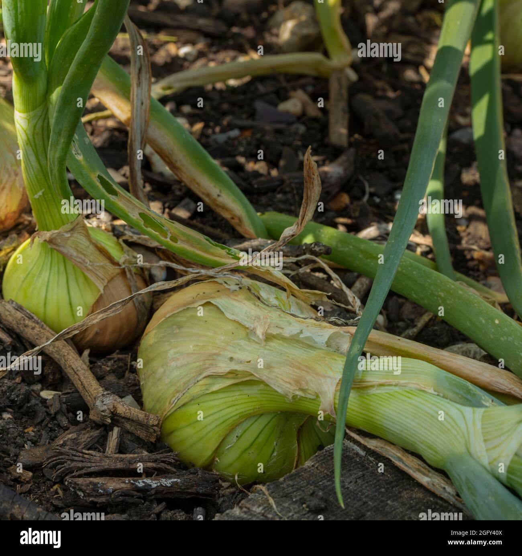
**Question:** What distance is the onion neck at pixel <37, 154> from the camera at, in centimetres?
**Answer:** That's 46.4 centimetres.

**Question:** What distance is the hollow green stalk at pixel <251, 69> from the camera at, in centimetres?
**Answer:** That's 71.0 centimetres.

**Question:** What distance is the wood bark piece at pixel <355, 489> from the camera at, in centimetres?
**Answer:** That's 40.9 centimetres.

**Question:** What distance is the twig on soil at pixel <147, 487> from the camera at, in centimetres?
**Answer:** That's 41.9 centimetres.

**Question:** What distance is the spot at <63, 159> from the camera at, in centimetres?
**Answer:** That's 44.1 centimetres.

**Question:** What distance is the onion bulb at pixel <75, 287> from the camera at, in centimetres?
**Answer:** That's 48.2 centimetres.

